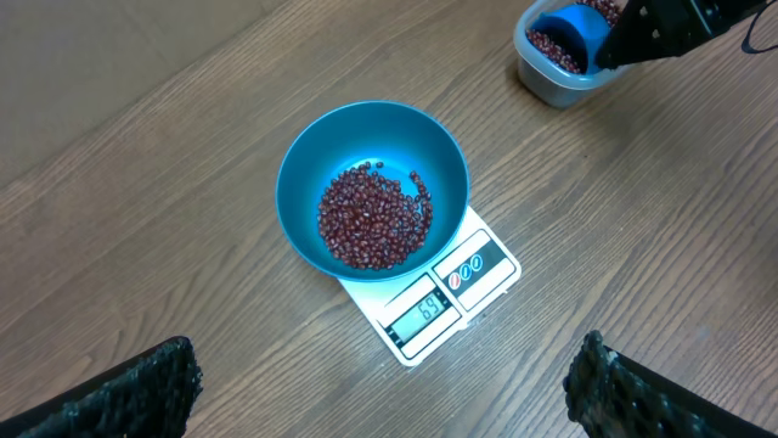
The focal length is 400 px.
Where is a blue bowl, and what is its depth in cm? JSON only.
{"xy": [373, 132], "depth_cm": 39.5}
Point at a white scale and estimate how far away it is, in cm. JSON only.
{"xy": [419, 305], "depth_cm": 38.7}
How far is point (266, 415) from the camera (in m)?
0.38
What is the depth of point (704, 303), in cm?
38.8
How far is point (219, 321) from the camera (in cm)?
41.2
